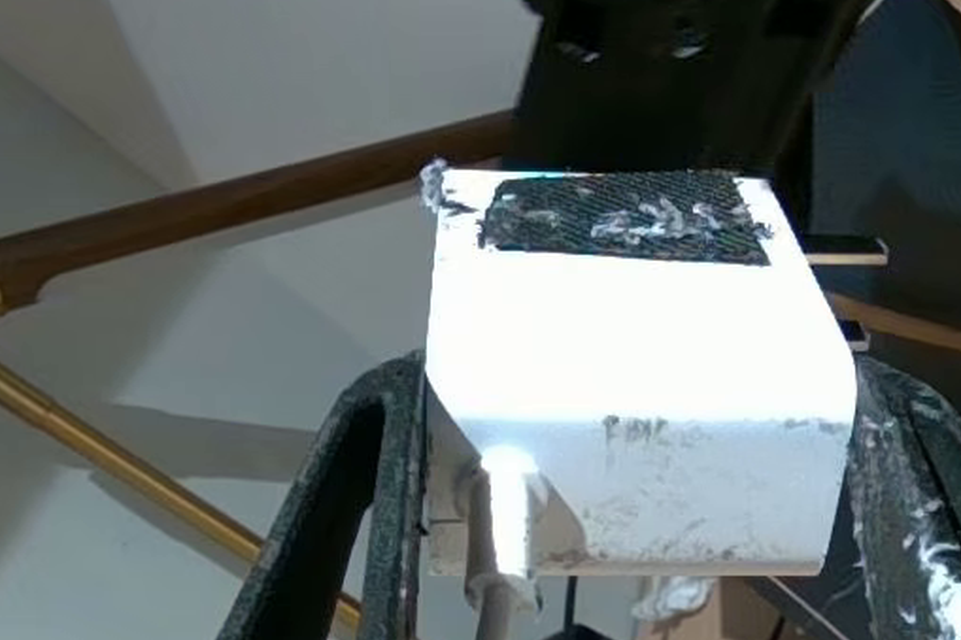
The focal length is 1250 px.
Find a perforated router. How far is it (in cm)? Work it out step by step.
Pixel: (637, 357)
Edge pixels: (427, 370), (854, 370)
Apparent size = 854 - 427 = 427 px
Real size: about 4.6 cm
Distance from the camera = focal length * real size / apparent size = 1250 * 4.6 / 427 = 13.5 cm
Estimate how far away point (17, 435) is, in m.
0.598
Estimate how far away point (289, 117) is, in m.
0.671
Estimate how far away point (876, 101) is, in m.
0.463
